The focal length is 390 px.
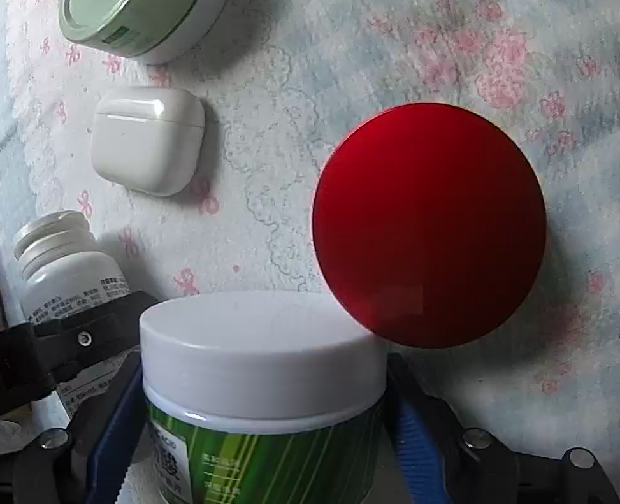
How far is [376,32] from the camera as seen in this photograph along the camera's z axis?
112 mm

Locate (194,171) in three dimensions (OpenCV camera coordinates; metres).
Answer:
(-0.044, -0.031, 0.144)

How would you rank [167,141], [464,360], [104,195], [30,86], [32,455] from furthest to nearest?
[30,86] > [104,195] > [167,141] > [464,360] > [32,455]

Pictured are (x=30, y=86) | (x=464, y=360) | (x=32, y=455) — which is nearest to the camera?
(x=32, y=455)

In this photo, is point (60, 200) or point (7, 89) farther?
point (7, 89)

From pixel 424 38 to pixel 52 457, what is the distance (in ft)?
0.489

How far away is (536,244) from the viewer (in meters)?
0.068

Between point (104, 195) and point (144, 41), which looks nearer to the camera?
point (144, 41)

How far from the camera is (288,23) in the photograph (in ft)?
0.407

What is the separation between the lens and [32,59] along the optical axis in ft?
0.633

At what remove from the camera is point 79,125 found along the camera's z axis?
17.4 cm

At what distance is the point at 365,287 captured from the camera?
0.276ft

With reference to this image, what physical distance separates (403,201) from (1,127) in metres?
0.294

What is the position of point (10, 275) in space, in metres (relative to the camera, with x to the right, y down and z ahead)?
(-0.219, 0.016, 0.225)

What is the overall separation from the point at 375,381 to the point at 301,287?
0.053 metres

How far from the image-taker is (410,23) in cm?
10.7

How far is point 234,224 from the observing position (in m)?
0.141

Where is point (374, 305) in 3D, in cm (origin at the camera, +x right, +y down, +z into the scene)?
(1.4, 1.2, 8.4)

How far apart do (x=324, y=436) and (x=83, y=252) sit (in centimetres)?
11.6

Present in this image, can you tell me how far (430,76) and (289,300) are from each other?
0.266 ft

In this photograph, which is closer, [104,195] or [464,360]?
[464,360]

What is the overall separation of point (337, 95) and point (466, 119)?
0.059 metres

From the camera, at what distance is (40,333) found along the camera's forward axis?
0.106m
